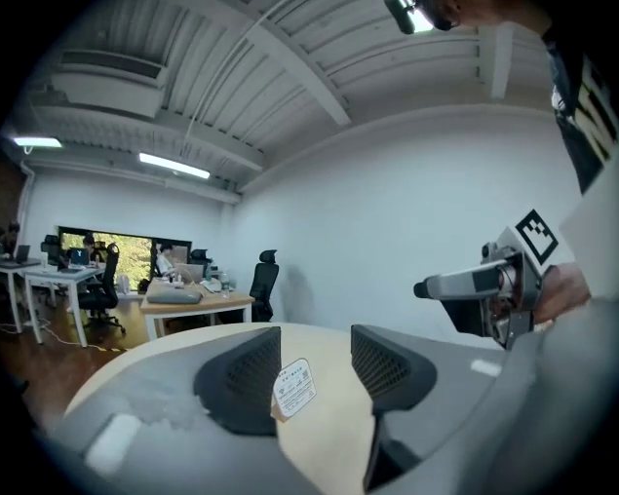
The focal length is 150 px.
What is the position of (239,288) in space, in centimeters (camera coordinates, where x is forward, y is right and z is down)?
(279.0, -143.8, 84.1)

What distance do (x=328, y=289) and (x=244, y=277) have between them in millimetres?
1878

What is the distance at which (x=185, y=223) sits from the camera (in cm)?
278.1

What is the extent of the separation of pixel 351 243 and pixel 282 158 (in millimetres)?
1660

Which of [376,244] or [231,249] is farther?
[231,249]

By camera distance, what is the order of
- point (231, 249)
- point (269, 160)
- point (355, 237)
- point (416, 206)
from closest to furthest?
point (416, 206) < point (355, 237) < point (269, 160) < point (231, 249)

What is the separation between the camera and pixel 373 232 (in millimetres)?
1247

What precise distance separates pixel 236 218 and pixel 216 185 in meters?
1.002

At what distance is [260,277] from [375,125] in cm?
214.9

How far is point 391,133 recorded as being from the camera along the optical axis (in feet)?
3.815

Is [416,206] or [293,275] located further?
[293,275]

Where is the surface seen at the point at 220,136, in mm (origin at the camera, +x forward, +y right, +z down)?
(1722, -1321, -1655)

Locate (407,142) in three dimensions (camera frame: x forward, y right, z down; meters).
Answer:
(1.063, 0.915, -0.998)

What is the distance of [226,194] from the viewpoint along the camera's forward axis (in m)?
2.884

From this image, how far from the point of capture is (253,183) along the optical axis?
8.712ft

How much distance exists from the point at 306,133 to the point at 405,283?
212.9 cm

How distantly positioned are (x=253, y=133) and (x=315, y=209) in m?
1.566

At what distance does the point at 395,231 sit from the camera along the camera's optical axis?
1127 millimetres

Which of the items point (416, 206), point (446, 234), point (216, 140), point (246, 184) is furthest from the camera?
point (246, 184)

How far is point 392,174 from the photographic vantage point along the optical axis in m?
1.160

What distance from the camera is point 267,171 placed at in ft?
7.327

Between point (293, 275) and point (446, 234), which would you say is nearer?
point (446, 234)

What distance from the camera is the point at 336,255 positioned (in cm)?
146.5
